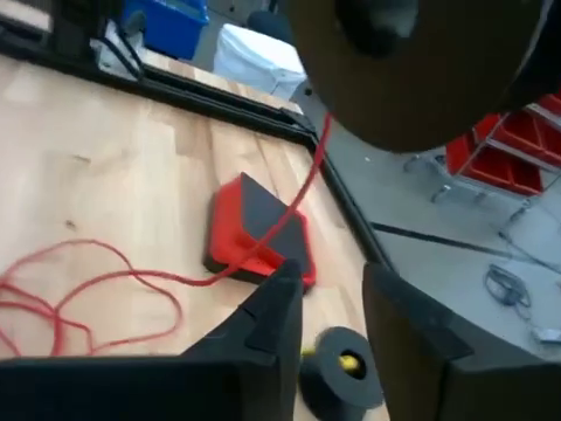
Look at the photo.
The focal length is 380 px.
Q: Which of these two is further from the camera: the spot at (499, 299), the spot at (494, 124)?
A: It would be the spot at (494, 124).
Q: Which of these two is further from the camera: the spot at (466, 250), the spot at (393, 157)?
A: It would be the spot at (393, 157).
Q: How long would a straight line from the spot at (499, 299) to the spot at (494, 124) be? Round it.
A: The distance is about 1.2 m.
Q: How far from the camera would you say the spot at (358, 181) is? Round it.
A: Depth: 2.6 m.
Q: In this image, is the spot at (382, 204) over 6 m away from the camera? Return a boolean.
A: false
